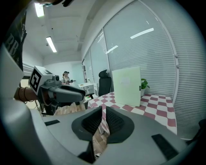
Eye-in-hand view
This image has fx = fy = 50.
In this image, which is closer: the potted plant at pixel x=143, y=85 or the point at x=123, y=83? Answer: The point at x=123, y=83
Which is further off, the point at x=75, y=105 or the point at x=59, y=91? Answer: The point at x=75, y=105
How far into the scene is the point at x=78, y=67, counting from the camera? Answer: 345.5 centimetres
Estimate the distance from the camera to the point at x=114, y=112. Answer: 7.8 centimetres
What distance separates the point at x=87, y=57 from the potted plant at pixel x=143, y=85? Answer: 260.7 centimetres
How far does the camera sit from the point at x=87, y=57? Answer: 231.6 centimetres
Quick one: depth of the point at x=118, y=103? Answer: 46.5 centimetres
